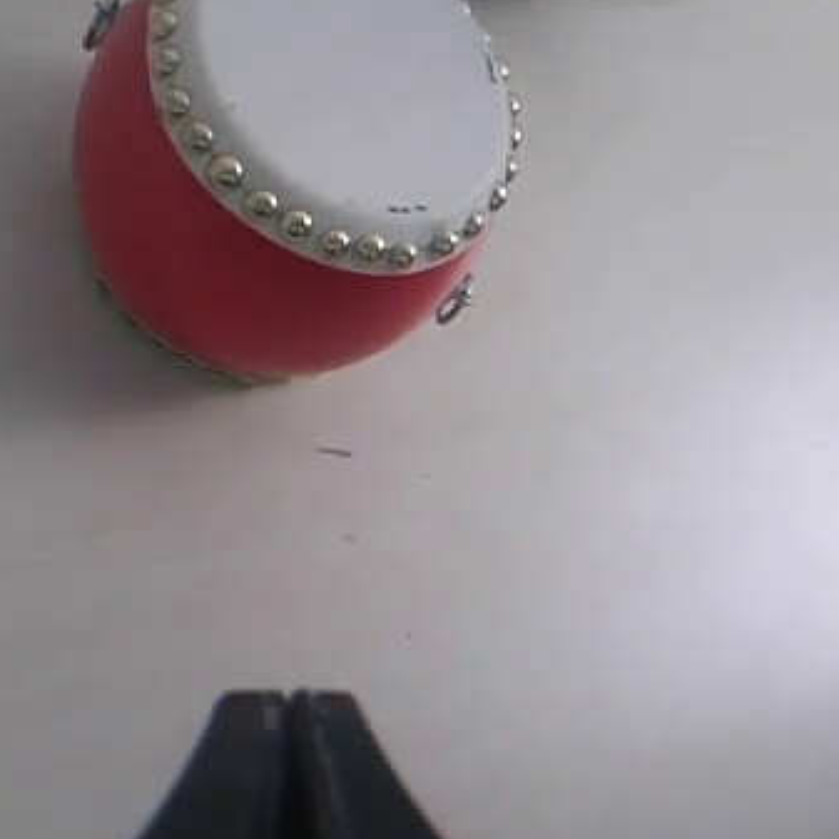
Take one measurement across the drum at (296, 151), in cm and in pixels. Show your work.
True span ≈ 13.4 cm
Endpoints: (76, 122), (510, 180)
Span in pixels = √((510 - 76)² + (180 - 122)²) = 438 px
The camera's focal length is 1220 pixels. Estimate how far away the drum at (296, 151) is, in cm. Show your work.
Depth = focal length · true span / span in pixels = 1220 · 13.4 / 438 = 37.3 cm
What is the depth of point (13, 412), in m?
0.40
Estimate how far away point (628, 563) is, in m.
0.48
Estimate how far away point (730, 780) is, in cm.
46.1
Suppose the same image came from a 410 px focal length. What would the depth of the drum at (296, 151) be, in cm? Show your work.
Depth = focal length · true span / span in pixels = 410 · 13.4 / 438 = 12.5 cm
